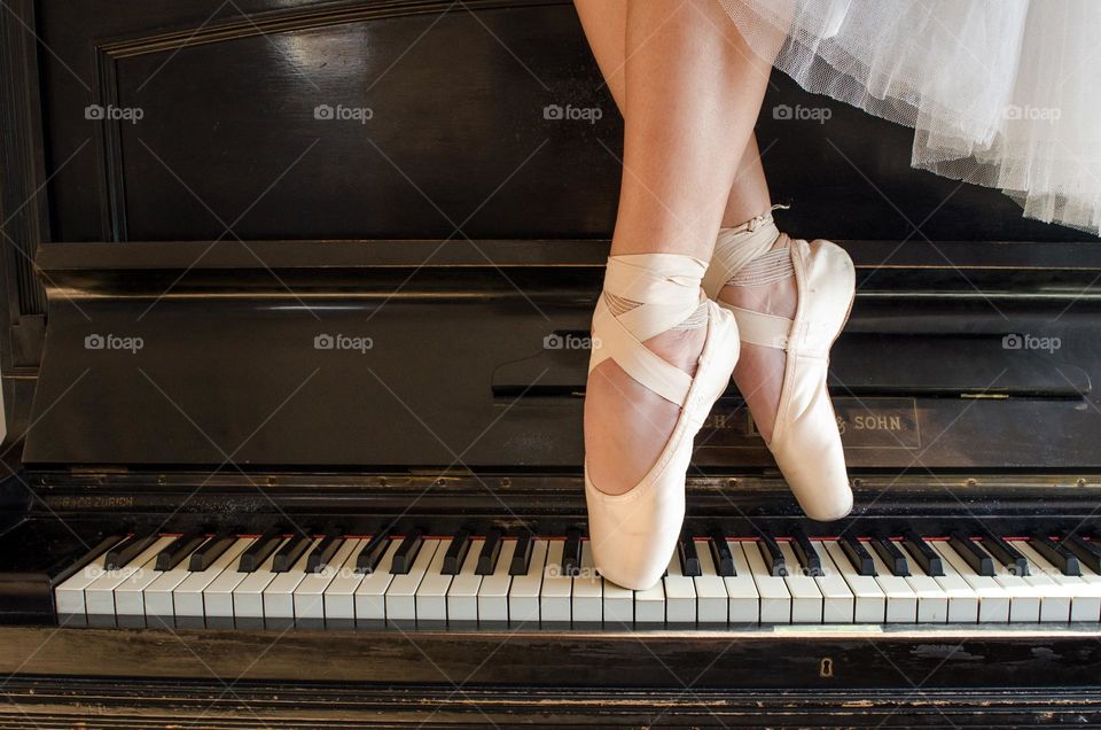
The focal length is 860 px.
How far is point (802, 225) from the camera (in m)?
0.927
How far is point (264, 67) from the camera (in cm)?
92.8
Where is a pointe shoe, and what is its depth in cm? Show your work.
Pixel: (622, 339)
Endpoints: (635, 589), (672, 254)
Size in pixels = √((672 - 635)² + (589 - 254)²) = 337 px
Actual size ≈ 25.1 cm
Depth = focal length · actual size / size in pixels = 860 · 25.1 / 337 = 64.1 cm
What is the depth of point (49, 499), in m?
0.825
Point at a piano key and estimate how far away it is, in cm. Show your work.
Pixel: (116, 579)
Endpoints: (87, 622), (158, 537)
Size in pixels = √((158 - 87)² + (622 - 537)²) = 111 px
Actual size ≈ 9.0 cm
Depth = focal length · actual size / size in pixels = 860 · 9.0 / 111 = 69.7 cm
